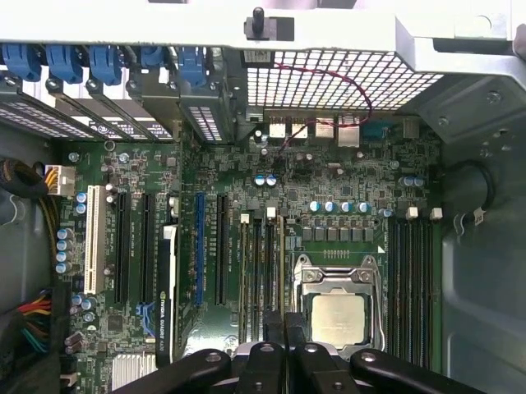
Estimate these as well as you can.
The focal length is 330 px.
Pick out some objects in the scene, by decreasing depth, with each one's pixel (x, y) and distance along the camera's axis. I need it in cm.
- silver heatsink: [127, 368], 25.6 cm
- green computer motherboard: [245, 214], 25.4 cm
- blue plastic latch: [140, 307], 25.3 cm
- multicolored cable bundle: [37, 313], 23.4 cm
- black cable: [486, 175], 22.3 cm
- black cable: [19, 179], 21.4 cm
- blue plastic latch: [151, 57], 15.7 cm
- blue plastic latch: [104, 61], 15.1 cm
- blue plastic latch: [22, 61], 15.0 cm
- blue plastic latch: [63, 61], 14.9 cm
- blue plastic latch: [191, 60], 14.8 cm

